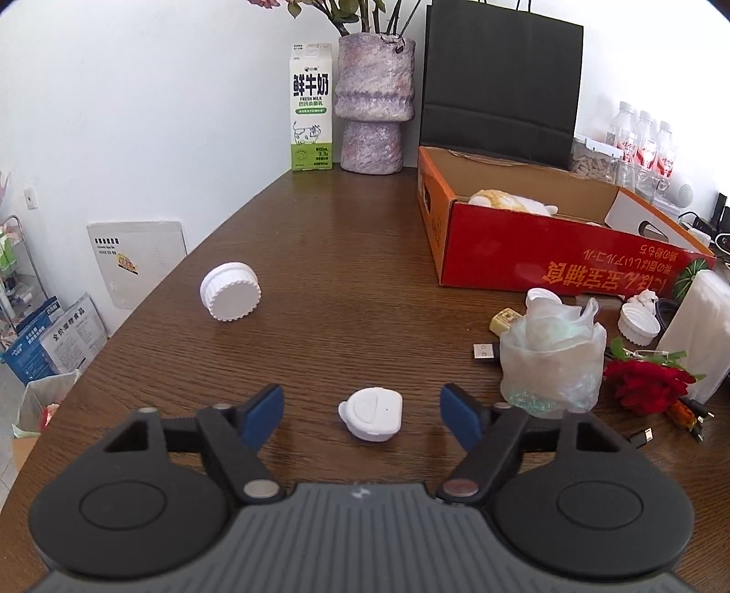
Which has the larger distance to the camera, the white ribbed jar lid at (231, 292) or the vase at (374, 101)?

vase

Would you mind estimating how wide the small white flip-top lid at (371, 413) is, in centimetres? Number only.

3.1

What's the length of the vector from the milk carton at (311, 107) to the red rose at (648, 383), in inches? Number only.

22.5

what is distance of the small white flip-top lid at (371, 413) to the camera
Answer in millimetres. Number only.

154

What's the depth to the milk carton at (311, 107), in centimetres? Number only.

49.4

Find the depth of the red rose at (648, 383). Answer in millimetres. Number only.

136

